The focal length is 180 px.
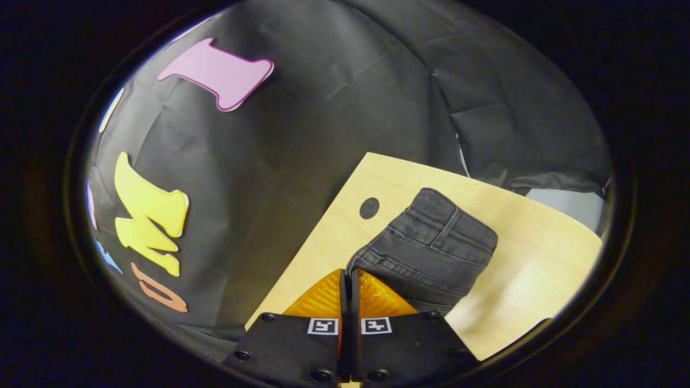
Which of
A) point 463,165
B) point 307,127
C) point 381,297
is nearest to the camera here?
point 381,297

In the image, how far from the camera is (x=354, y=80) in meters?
0.415

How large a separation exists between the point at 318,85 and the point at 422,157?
43.6 centimetres

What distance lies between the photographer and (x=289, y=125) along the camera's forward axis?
39.8cm

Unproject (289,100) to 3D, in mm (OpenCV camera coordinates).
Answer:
(-138, -264, 370)

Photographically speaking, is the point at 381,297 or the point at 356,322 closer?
the point at 356,322

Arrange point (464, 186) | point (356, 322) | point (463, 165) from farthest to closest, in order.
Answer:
point (463, 165) > point (464, 186) > point (356, 322)

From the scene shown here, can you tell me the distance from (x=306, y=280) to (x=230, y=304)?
13.60 inches

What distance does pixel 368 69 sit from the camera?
403 mm

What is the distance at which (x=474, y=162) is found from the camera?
71.8 centimetres

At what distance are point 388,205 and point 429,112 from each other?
41.9 centimetres

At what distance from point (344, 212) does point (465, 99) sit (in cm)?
67.7

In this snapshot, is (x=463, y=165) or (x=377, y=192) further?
(x=463, y=165)

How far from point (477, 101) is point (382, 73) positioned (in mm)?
410

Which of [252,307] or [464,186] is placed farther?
[252,307]

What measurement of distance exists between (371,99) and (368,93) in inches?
0.92

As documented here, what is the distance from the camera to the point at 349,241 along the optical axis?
1.397 feet

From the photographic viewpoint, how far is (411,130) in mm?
523

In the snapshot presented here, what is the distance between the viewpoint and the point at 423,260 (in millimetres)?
142

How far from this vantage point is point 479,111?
1.596 ft

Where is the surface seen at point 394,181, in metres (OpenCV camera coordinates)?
(0.119, -0.033, 0.411)

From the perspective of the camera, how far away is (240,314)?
1.412 feet

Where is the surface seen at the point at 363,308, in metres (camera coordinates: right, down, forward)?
(0.011, 0.075, 0.082)
